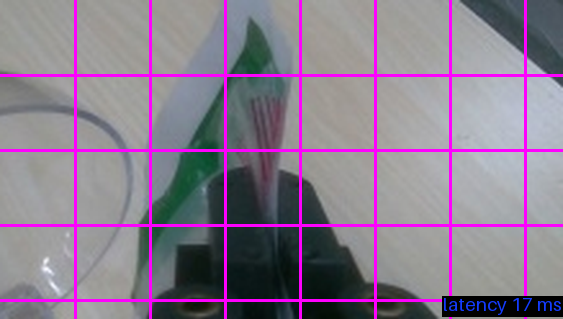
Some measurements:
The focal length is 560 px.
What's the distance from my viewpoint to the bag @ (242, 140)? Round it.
By my estimate, the bag @ (242, 140) is 12 cm from the camera.
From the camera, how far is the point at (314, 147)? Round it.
The camera sees the point at (314, 147) at a depth of 34 cm.
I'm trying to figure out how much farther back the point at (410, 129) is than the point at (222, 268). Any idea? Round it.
Depth-wise, the point at (410, 129) exceeds the point at (222, 268) by 29 cm.
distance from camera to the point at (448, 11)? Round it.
From where the picture was taken, the point at (448, 11) is about 45 cm away.
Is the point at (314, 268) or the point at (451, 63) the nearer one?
For the point at (314, 268) versus the point at (451, 63), closer to the camera is the point at (314, 268).
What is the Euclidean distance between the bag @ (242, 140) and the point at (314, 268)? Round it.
The estimated distance from the point at (314, 268) to the bag @ (242, 140) is 4 cm.
